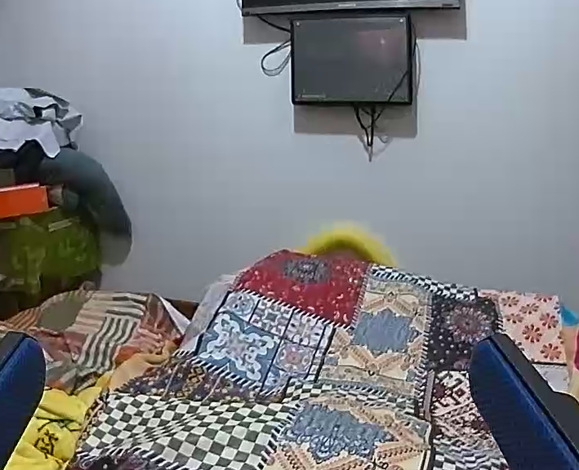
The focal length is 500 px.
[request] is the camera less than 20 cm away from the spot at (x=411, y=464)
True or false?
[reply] false
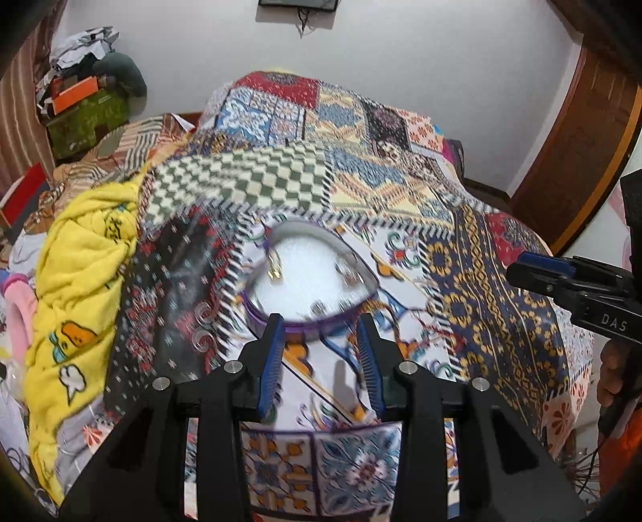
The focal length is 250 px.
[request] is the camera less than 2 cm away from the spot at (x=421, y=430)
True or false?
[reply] false
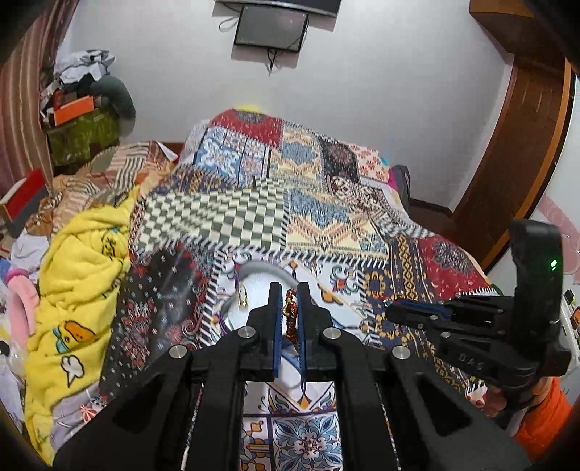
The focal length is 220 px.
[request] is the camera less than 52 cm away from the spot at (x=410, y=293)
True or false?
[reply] true
